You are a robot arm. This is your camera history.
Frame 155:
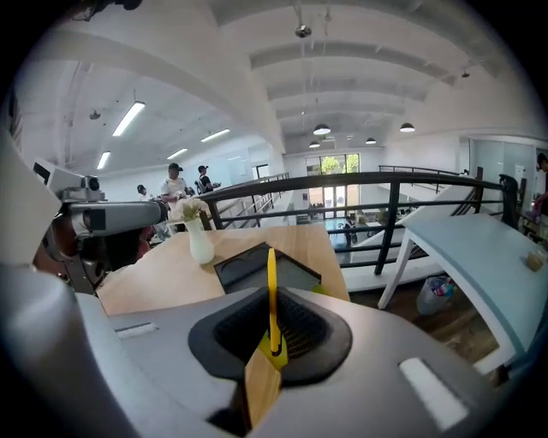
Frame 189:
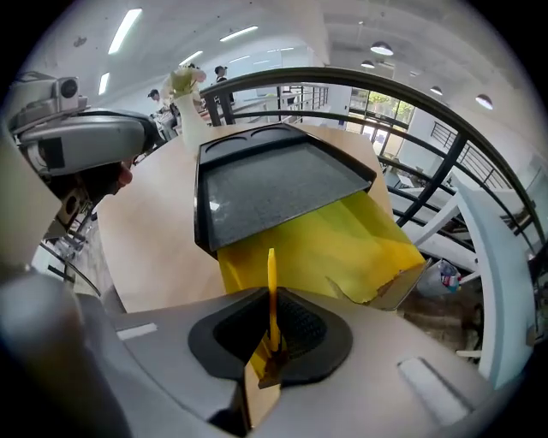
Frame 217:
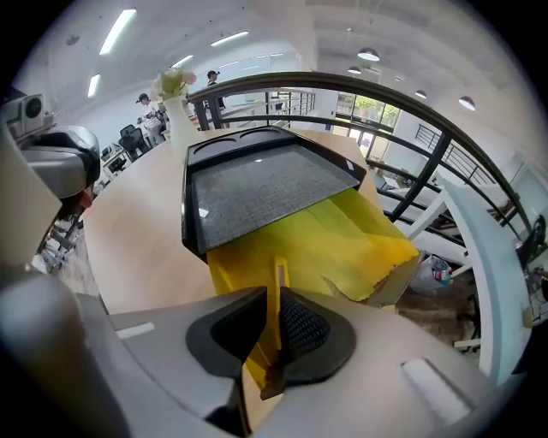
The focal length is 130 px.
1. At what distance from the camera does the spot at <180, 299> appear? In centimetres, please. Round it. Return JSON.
{"answer_cm": 13}
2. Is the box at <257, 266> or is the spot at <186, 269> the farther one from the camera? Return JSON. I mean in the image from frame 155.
{"answer": "spot at <186, 269>"}
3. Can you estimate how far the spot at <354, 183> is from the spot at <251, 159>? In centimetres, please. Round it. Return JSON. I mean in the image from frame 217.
{"answer_cm": 15}
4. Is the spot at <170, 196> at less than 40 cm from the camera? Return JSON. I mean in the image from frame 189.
{"answer": true}
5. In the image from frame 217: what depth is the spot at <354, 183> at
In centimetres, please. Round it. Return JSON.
{"answer_cm": 14}
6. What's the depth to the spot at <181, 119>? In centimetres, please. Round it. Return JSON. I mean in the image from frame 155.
{"answer_cm": 313}
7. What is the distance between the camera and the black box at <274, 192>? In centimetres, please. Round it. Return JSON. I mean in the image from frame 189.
{"answer_cm": 14}
